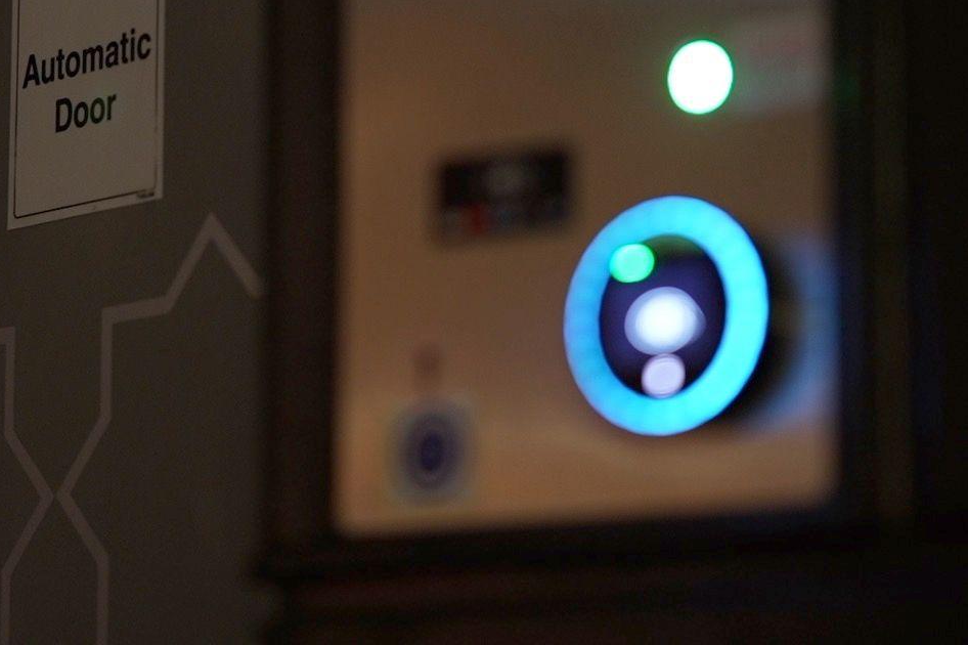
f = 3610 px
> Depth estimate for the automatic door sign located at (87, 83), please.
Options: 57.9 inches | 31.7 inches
57.9 inches
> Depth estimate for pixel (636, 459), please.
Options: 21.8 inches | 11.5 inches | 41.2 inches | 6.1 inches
41.2 inches
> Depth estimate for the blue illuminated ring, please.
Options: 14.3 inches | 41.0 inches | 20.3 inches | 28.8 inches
41.0 inches
